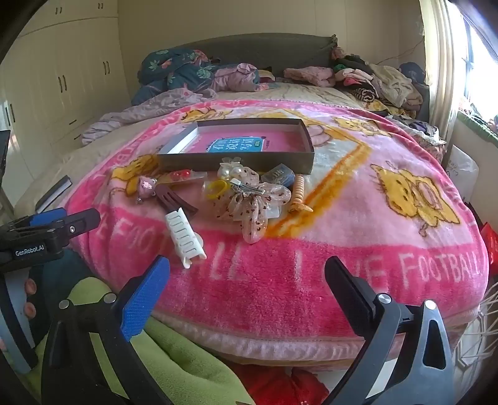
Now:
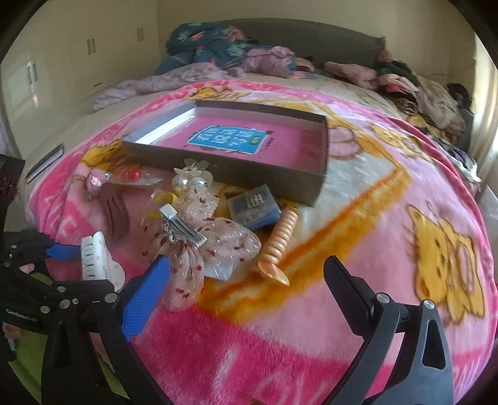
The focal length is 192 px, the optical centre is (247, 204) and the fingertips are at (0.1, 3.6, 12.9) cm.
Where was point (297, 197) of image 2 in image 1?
[299, 170]
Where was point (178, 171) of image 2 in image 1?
[223, 165]
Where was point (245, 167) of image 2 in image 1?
[263, 157]
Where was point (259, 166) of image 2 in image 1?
[274, 154]
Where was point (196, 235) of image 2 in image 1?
[258, 190]
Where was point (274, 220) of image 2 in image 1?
[292, 182]
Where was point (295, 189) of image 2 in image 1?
[296, 166]
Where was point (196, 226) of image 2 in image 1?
[254, 187]
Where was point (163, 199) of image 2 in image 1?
[216, 184]
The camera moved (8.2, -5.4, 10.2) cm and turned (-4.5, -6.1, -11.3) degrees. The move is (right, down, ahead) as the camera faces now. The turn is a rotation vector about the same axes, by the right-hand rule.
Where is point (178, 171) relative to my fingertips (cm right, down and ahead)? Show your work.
Same point in image 1: (223, 165)
Lens distortion: small
Corrected for the turn = (223, 165) rotated by (4.5, 6.1, 11.3) degrees = (253, 147)
Shift in x = 253 − 178 = 75 px
Pixels from centre = 253 − 247 = 6 px
Depth = (focal length × move right − pixels from centre × move ahead) / shift = (192 × 8.2 − 6 × 10.2) / 75 = (1574.4 − 61.2) / 75 = 1513.2 / 75 = 20.2 cm
Right of the camera ≈ -7.6 cm
Down from the camera ≈ -3.7 cm
Offset = (right, down, depth) − fingertips = (-7.6, -3.7, 20.2) − (0.1, 3.6, 12.9) = (-7.7, -7.3, 7.3) cm
Would closing now pinch that exact spot? no
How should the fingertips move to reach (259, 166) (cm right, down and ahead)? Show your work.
Same point in image 1: (274, 154)
Lens distortion: small
Corrected for the turn = (274, 154) rotated by (4.5, 6.1, 11.3) degrees = (307, 145)
Shift in x = 307 − 259 = 48 px
Pixels from centre = 307 − 247 = 60 px
Depth = (focal length × move right − pixels from centre × move ahead) / shift = (192 × 8.2 − 60 × 10.2) / 48 = (1574.4 − 612) / 48 = 962.4 / 48 = 20.1 cm
Right of the camera ≈ 1.3 cm
Down from the camera ≈ -4.1 cm
Offset = (right, down, depth) − fingertips = (1.3, -4.1, 20.1) − (0.1, 3.6, 12.9) = (1.2, -7.7, 7.2) cm
Would closing now pinch that exact spot? no
